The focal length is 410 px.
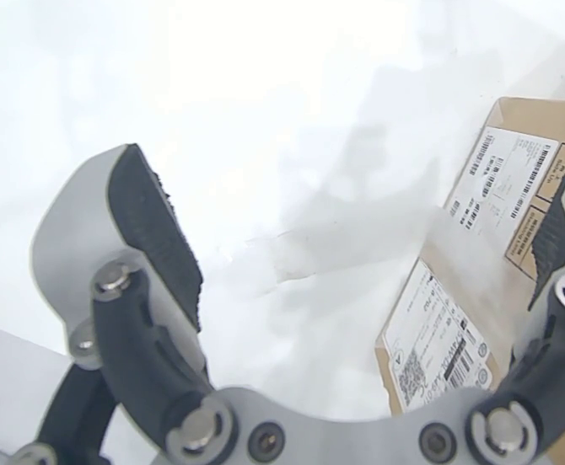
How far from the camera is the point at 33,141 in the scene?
308mm

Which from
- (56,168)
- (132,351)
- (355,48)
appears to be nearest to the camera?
(132,351)

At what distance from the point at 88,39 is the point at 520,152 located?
11.79 inches

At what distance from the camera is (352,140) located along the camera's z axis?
297 mm

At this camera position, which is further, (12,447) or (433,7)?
(12,447)

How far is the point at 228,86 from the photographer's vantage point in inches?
11.30

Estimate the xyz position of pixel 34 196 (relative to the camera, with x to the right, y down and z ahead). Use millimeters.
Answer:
(-180, -27, 323)

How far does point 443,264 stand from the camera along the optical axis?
0.284 m

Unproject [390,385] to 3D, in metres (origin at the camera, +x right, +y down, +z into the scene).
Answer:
(0.079, 0.113, 0.310)

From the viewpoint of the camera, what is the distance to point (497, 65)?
0.888 ft

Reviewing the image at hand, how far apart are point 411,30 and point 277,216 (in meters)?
0.173

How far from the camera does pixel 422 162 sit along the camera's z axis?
30.1 cm

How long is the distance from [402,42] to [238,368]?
0.975 feet

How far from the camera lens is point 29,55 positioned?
0.937 feet

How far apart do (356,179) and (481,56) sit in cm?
13.5

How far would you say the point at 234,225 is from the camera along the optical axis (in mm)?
325

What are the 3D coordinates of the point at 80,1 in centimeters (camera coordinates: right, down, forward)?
(-13.9, -15.5, 27.1)

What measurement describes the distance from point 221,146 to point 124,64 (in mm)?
87

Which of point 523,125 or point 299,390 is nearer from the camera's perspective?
point 523,125

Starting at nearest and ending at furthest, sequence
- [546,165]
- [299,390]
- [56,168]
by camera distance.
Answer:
[546,165] → [56,168] → [299,390]

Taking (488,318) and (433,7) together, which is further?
(433,7)

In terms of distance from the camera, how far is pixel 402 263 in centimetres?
33.3
